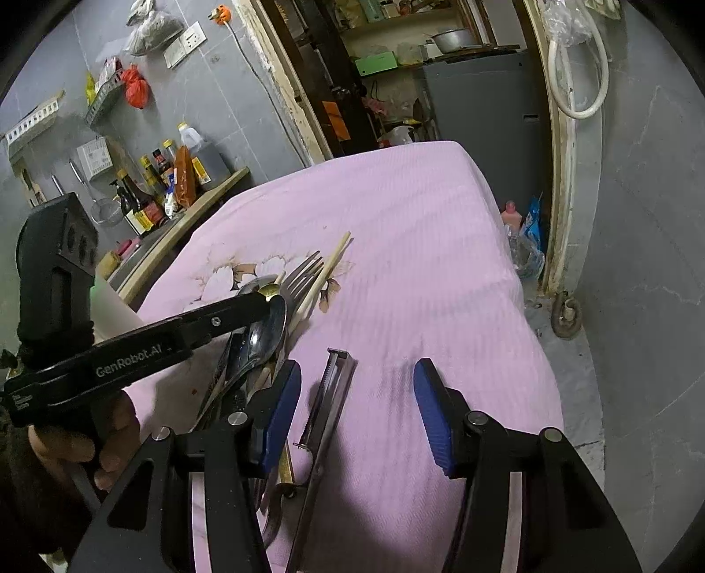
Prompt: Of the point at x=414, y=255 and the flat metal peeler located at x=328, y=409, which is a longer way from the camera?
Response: the point at x=414, y=255

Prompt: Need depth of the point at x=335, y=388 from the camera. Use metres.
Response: 0.130m

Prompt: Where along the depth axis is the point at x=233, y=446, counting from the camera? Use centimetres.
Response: 6.3cm

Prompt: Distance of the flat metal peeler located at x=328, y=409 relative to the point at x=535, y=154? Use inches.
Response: 47.8in

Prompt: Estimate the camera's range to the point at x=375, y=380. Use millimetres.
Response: 131mm

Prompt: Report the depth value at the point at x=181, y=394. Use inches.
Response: 6.6in

